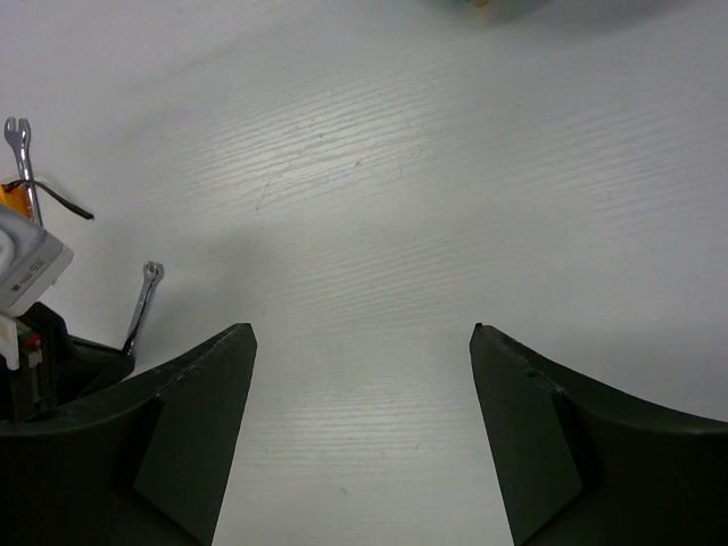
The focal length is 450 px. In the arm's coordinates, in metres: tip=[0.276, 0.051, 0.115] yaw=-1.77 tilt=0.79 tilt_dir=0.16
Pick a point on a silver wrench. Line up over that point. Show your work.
Silver wrench: pixel (152, 270)
Spot straight below the gripper: (430, 283)
Gap right in the picture: about -0.204 m
Gap up in the picture: about 0.001 m
Picture right, in the arm's axes = (cos(yaw), sin(yaw)) = (cos(-1.77), sin(-1.77)) = (-0.198, -0.980)
Picture up, in the arm's axes = (-sin(yaw), cos(yaw)) = (0.980, -0.198)
Move = gap right * picture right + gap up * picture up = -0.204 * (-0.198, -0.980) + 0.001 * (0.980, -0.198) = (0.041, 0.200) m
Target = tip + move = (0.276, 0.051) + (0.041, 0.200) = (0.317, 0.251) m
Length of the move = sqrt(0.041^2 + 0.200^2) = 0.204 m
Lined up already (within 0.02 m)? 0.204 >= 0.02, so no
